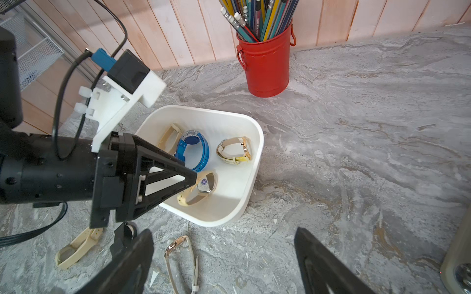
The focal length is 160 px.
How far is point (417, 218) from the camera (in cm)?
19.8
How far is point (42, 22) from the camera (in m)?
0.54
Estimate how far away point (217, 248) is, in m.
0.24
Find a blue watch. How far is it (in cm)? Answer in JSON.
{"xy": [192, 137], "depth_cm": 32.4}
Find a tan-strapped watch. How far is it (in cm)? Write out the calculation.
Position in the image: (239, 140)
Edges: (231, 138), (235, 164)
Size in the image = √((235 - 231)² + (164 - 138)²) = 26 px
True size ≈ 4.7 cm
Distance = focal length × true size / size in the image = 160 × 4.7 / 26 = 28.9 cm
